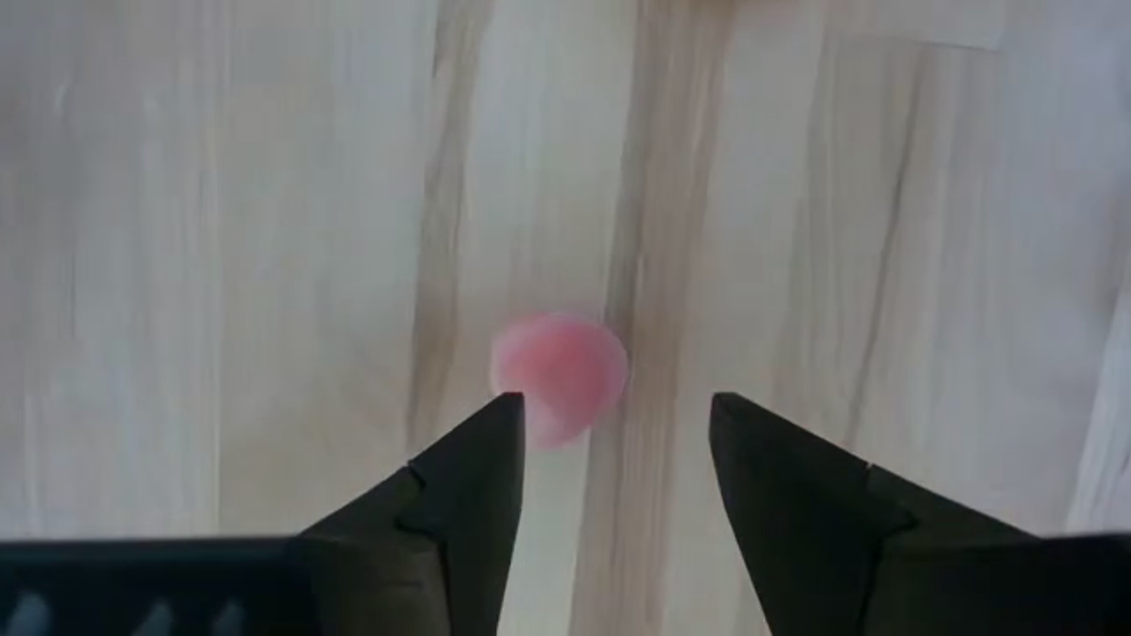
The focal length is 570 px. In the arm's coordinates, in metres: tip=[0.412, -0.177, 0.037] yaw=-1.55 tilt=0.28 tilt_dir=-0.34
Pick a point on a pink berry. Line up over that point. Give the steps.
Pink berry: pixel (559, 359)
Where the gripper would land: (595, 385)
Offset right in the picture ≈ -0.010 m
Offset up in the picture ≈ 0.007 m
Picture right, in the arm's axes = (cos(yaw), sin(yaw)) = (cos(-1.55), sin(-1.55)) = (0.021, -1.000)
Picture up, in the arm's axes = (-sin(yaw), cos(yaw)) = (1.000, 0.021)
Move = offset right × picture right + offset up × picture up = -0.010 × (0.021, -1.000) + 0.007 × (1.000, 0.021) = (0.007, 0.010) m
Goal = tip + move = (0.412, -0.177) + (0.007, 0.010) = (0.419, -0.167) m
Distance to move = √(0.007² + 0.010²) = 0.012 m
Lined up to begin with (within 0.02 m)? 0.012 < 0.02, so yes
